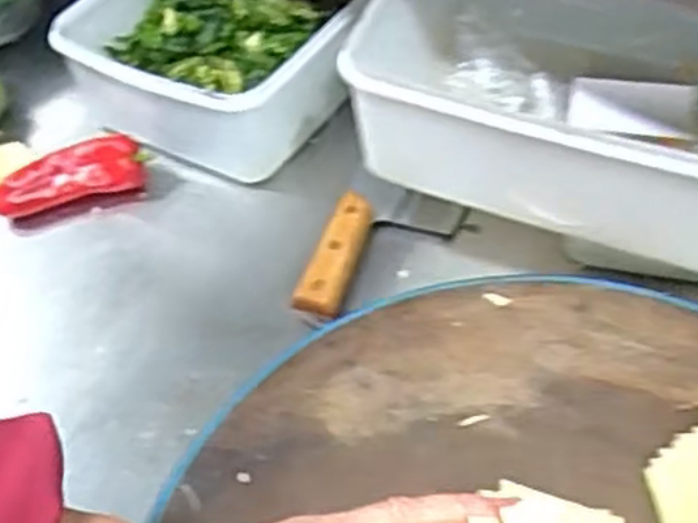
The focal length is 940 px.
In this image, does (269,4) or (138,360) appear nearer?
(138,360)

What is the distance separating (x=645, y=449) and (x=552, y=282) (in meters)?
0.123

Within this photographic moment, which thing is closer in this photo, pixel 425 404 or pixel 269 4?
pixel 425 404

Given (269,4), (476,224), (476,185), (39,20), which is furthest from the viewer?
(39,20)

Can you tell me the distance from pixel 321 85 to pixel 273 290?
18.7 cm

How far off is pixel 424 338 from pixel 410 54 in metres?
0.213

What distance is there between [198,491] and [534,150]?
26.2cm

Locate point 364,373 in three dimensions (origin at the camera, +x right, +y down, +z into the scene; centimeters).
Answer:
(0.9, 6.3, 54.7)

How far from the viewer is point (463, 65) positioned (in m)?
0.664

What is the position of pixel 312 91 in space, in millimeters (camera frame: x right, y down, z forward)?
(-30, -139, 761)

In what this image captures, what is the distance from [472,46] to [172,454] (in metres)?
0.342

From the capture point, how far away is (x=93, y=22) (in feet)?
2.584

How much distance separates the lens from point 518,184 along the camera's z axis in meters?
0.568

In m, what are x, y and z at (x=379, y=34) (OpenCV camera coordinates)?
(0.020, -0.154, 0.628)

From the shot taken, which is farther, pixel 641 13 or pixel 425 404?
pixel 641 13

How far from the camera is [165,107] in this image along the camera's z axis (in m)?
0.793

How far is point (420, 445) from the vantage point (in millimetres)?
519

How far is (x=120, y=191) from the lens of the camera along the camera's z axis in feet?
2.472

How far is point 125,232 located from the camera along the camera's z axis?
0.744 m

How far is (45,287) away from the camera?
2.340ft

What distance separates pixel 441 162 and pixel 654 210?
0.430 feet

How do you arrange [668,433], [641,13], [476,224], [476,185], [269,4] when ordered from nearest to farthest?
[668,433] → [476,185] → [641,13] → [476,224] → [269,4]

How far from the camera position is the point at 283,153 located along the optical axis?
77.4 cm
